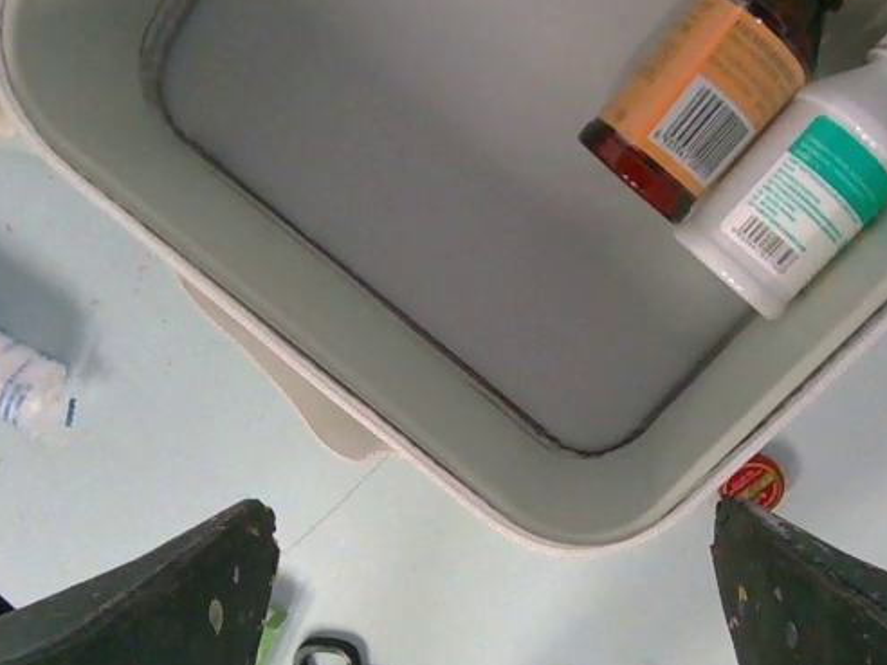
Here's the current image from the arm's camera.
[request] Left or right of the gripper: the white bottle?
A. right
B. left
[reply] A. right
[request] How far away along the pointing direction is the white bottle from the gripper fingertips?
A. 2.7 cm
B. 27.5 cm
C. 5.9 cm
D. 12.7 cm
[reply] D. 12.7 cm
